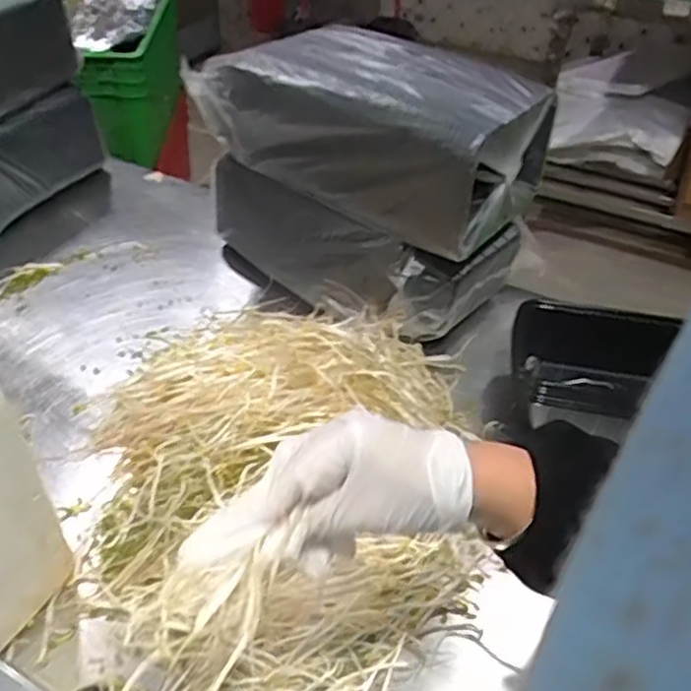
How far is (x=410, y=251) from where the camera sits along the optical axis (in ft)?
2.213

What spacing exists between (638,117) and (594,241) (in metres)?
0.449

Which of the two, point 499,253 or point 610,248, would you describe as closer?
point 499,253

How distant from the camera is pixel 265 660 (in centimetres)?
47.9

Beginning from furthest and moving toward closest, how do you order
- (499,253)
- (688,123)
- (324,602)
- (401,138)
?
(688,123), (499,253), (401,138), (324,602)

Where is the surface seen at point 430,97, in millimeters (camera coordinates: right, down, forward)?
(77, -224, 628)

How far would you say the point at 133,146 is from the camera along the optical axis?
1.613 m

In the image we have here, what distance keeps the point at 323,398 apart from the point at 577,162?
2.260 meters

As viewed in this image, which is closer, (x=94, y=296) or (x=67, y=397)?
(x=67, y=397)

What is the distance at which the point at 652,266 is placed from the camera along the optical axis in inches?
96.95

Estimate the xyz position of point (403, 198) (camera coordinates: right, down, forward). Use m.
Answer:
(0.054, -0.137, 0.648)

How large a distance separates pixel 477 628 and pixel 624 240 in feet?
7.389

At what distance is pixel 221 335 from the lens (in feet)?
2.310

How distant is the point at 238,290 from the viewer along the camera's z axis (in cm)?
80.7

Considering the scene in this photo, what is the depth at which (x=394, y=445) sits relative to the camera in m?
0.338

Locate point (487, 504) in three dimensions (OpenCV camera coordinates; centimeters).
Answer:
(7.3, 8.2, 35.9)

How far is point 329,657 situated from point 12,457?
0.830 ft

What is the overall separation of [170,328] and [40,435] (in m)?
0.176

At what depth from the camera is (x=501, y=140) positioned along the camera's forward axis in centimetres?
60.9

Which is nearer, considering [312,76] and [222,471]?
[222,471]

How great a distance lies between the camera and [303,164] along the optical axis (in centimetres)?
69.7

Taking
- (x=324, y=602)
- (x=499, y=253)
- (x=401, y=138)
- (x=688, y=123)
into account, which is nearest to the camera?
(x=324, y=602)

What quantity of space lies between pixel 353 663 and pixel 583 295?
2554mm
